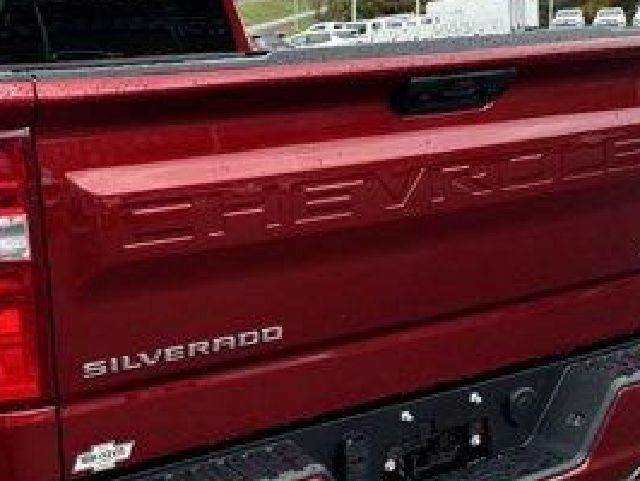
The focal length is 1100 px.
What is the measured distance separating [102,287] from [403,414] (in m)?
0.85

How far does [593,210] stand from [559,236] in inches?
5.0

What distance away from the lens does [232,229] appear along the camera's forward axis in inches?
84.8

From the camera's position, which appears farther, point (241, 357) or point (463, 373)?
point (463, 373)

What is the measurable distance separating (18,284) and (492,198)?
1.15 meters

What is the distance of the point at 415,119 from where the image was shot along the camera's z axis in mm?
2445

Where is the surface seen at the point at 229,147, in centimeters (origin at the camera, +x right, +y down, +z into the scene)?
(-18, -18, 215)

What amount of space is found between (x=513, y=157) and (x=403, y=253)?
0.37m

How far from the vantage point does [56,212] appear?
197cm

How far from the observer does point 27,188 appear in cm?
195

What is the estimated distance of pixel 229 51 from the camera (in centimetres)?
452

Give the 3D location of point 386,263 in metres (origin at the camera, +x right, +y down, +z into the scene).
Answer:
(0.14, 0.05, 2.46)

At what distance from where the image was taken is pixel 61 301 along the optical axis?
79.1 inches

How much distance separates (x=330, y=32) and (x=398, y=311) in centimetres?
4734

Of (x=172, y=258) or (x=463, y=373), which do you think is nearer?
(x=172, y=258)

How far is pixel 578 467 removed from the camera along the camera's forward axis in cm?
273

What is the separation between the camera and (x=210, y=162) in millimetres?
2125

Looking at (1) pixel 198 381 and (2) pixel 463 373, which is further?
(2) pixel 463 373

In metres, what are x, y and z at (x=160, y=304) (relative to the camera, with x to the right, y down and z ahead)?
(-0.31, 0.12, 2.11)

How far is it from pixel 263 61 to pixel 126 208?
52cm

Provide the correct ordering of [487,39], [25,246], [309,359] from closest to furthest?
1. [25,246]
2. [309,359]
3. [487,39]

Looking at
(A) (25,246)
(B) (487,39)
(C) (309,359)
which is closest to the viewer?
(A) (25,246)

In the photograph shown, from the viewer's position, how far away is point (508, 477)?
8.79 ft
